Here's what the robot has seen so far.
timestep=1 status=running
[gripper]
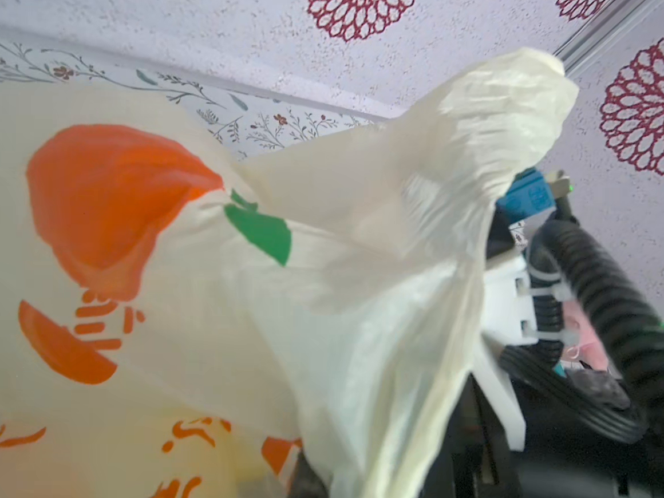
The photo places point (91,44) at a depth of 0.417 metres.
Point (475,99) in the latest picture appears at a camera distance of 0.143 metres.
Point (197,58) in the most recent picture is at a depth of 0.483 metres.
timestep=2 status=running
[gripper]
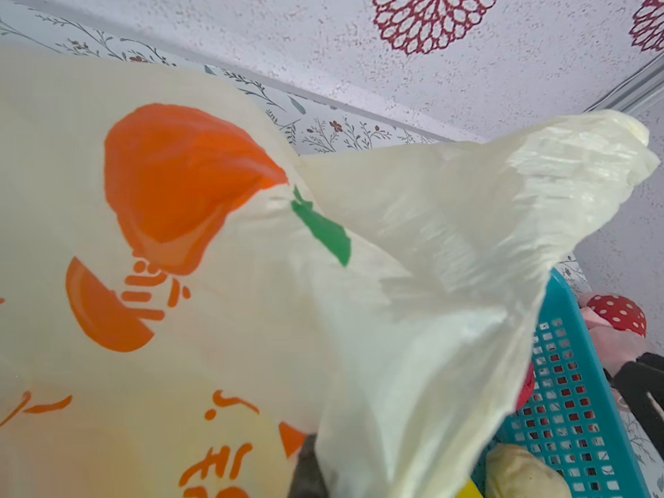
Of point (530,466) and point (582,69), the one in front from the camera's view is point (530,466).
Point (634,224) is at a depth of 0.688 metres.
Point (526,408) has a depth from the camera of 0.418 metres.
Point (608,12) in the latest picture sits 0.538 metres from the camera.
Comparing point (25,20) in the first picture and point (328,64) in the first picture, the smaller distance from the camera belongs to point (25,20) in the first picture.
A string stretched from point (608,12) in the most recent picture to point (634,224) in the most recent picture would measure 0.349 metres.
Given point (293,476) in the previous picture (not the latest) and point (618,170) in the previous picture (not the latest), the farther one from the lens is point (618,170) in the previous picture (not the latest).
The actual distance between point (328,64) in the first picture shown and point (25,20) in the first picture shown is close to 0.358 metres.
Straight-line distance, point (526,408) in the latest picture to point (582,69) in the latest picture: 0.533 metres.
